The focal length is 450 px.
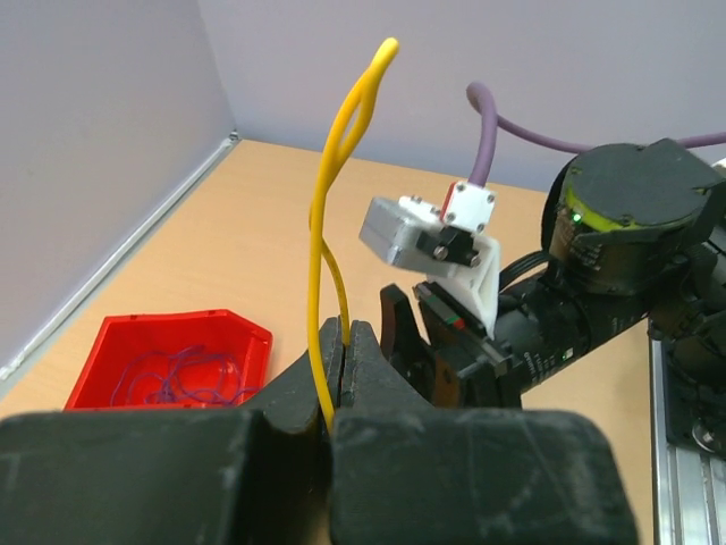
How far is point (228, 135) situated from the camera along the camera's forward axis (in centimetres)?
85.9

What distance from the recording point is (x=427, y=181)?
0.737 meters

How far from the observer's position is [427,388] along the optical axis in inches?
10.79

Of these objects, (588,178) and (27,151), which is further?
(27,151)

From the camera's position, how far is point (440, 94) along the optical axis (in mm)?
680

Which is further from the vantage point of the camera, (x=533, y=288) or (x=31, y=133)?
(x=31, y=133)

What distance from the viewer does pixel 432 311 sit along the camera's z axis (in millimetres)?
234

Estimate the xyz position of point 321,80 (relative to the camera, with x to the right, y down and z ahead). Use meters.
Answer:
(-0.074, -0.329, 0.731)

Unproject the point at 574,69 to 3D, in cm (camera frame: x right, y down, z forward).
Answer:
(28.0, -28.1, 59.1)

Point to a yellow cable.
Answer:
(318, 227)

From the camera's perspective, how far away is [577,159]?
0.215m

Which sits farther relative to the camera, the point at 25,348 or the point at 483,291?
the point at 25,348

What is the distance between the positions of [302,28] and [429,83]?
0.213 meters

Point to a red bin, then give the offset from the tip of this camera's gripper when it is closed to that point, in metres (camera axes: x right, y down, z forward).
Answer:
(244, 335), offset (-0.134, 0.049, 0.359)

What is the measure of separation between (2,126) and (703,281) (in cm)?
65.4

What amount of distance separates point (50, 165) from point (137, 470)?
2.146 feet

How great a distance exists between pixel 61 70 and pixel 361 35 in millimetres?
396

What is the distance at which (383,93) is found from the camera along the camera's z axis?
711mm

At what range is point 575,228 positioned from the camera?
0.207 meters
